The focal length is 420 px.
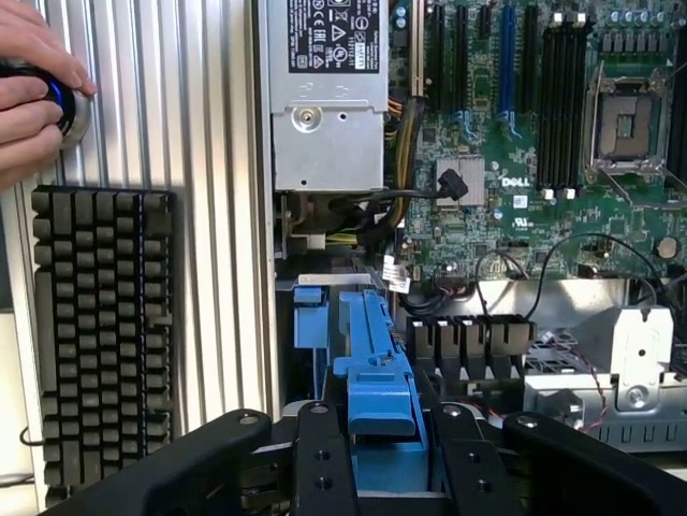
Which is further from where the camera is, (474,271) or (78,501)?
(474,271)

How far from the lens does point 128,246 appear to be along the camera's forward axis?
379 mm

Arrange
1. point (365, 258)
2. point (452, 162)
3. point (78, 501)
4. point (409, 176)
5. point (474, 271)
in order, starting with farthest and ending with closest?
point (474, 271), point (452, 162), point (365, 258), point (409, 176), point (78, 501)

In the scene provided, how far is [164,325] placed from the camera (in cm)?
39.7

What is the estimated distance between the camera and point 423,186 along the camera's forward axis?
1.293 ft

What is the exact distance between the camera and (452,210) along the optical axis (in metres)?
0.40

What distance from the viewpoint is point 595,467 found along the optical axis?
0.09 m

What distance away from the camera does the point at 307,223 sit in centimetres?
35.5

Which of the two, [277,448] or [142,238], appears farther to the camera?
[142,238]

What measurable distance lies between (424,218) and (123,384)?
1.063ft

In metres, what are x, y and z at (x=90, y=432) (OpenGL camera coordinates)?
(-0.244, -0.164, -0.404)

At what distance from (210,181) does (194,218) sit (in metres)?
0.04

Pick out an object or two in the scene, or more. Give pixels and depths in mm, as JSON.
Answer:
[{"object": "blue carrier", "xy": [378, 372], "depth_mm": 125}, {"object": "keyboard", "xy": [102, 333], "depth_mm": 390}]

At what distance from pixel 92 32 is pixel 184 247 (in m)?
0.21

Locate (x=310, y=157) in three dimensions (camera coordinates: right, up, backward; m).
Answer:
(-0.019, 0.060, -0.243)

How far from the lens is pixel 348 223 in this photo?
39.8cm

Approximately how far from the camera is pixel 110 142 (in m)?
0.40

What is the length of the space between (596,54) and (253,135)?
0.32 m
